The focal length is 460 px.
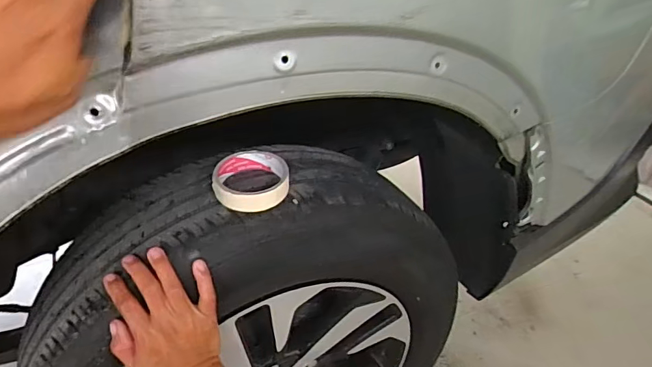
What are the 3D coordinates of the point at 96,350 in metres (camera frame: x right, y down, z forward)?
(-0.240, 0.175, 0.484)

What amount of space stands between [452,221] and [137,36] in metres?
0.70

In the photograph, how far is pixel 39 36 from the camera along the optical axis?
0.25 m

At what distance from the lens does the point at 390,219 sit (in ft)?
1.99

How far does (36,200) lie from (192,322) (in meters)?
0.19

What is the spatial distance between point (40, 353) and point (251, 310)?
0.23m

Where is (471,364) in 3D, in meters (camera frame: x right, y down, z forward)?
(0.358, 0.446, 1.142)

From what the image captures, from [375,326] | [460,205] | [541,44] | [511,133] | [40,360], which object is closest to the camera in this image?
[40,360]

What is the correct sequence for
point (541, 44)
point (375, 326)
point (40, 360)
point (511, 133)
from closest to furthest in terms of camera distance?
point (40, 360), point (511, 133), point (375, 326), point (541, 44)

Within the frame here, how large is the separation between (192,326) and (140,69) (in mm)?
267

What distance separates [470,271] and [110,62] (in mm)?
742

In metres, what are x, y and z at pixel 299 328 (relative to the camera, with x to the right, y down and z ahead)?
(-0.037, 0.205, 0.653)

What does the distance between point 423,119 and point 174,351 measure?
569 mm

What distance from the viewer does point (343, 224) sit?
573 mm

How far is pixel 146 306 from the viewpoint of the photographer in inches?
18.55

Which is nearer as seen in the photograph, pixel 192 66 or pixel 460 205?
pixel 192 66

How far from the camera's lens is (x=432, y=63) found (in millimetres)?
483

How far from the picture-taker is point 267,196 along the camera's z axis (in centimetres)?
52.3

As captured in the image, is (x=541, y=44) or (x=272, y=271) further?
(x=541, y=44)

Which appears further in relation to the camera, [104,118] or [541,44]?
[541,44]

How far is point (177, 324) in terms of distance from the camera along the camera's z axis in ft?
1.56

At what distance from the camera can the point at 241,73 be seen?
0.39 metres

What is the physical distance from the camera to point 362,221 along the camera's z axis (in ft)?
1.91
